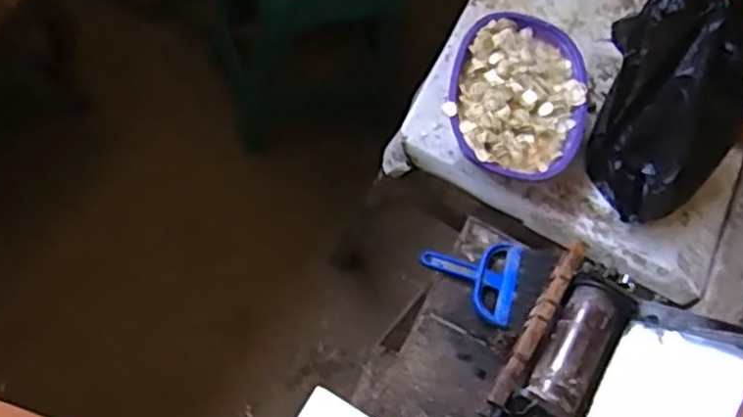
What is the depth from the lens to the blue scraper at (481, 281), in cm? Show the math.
Edge pixels: (419, 261), (522, 261)
True size across the view ≈ 15.5 cm
Apparent size = 522 - 419 = 103 px
Focal length ≈ 670 px
Depth = focal length × true size / apparent size = 670 × 15.5 / 103 = 100.8 cm
